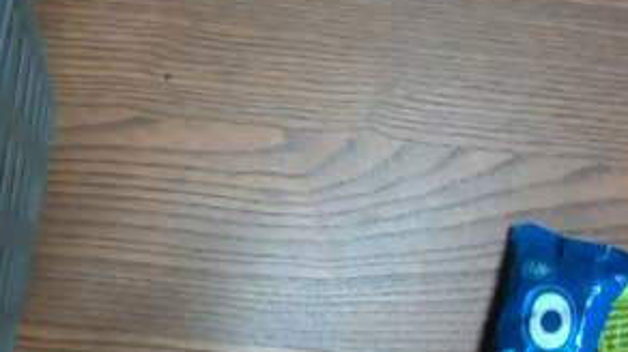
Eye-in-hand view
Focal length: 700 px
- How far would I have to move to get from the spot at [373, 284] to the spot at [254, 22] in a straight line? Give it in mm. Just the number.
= 162
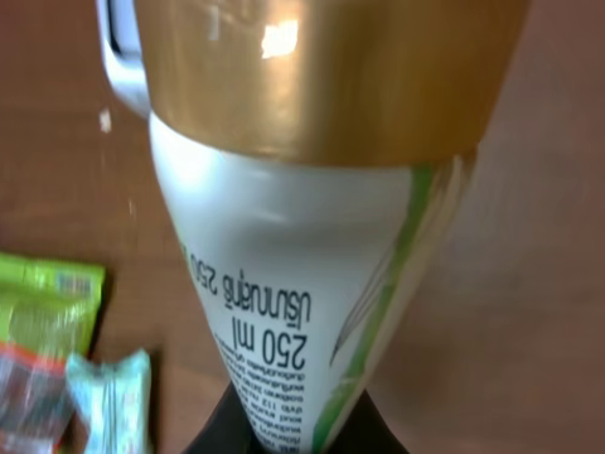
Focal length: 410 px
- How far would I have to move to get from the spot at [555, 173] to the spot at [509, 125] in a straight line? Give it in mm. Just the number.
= 46
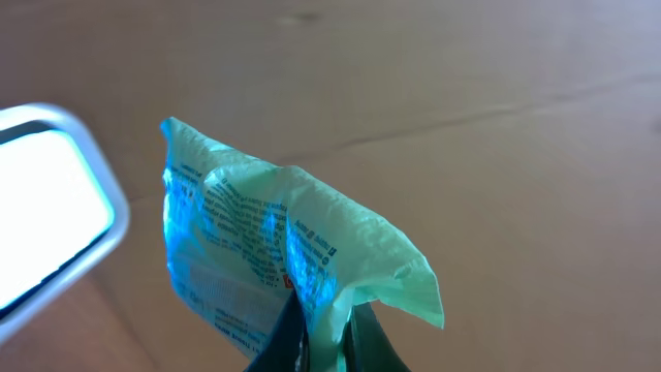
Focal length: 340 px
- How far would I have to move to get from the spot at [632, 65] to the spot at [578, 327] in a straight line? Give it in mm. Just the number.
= 282
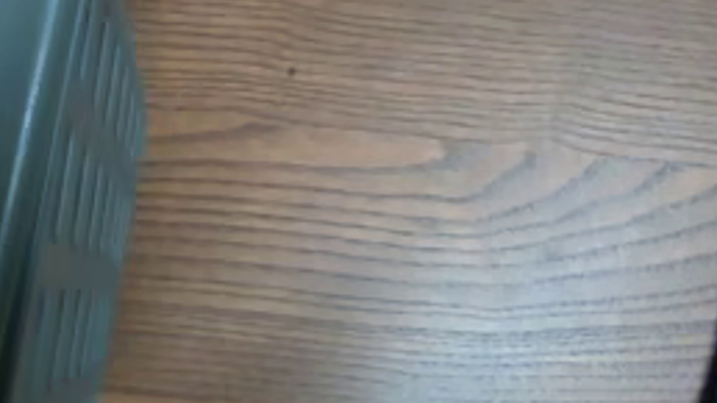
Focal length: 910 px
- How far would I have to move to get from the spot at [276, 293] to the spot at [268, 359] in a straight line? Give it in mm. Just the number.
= 29
